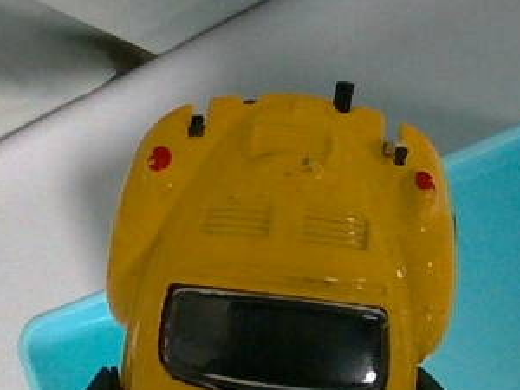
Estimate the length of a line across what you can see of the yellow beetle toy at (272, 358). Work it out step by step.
Actual span ≈ 3.6 cm
Endpoints: (123, 358), (422, 358)
Span in pixels = 422 - 123 = 299 px
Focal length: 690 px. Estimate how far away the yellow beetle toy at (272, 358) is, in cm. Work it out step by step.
Distance = focal length · actual span / span in pixels = 690 · 3.6 / 299 = 8.3 cm
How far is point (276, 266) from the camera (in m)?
0.083
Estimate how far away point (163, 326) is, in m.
0.084
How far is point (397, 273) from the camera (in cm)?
8.4
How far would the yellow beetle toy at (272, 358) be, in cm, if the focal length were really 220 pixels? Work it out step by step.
Distance = focal length · actual span / span in pixels = 220 · 3.6 / 299 = 2.6 cm
